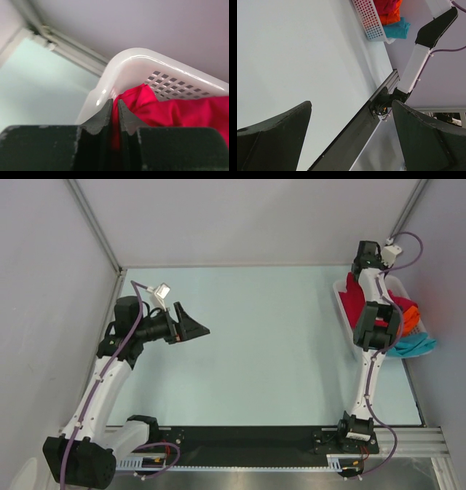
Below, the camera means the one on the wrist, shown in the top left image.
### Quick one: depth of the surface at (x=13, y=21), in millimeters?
Around 221 millimeters.

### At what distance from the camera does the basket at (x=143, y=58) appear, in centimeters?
It's roughly 15.2 centimeters from the lens.

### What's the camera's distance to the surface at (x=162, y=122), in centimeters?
Around 16.0 centimeters.

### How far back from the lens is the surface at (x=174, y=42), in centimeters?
Roughly 15.5 centimeters from the viewpoint.

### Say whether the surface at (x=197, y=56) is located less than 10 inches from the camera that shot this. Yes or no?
yes

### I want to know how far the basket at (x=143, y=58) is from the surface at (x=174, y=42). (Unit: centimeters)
Looks like 4.1 centimeters.

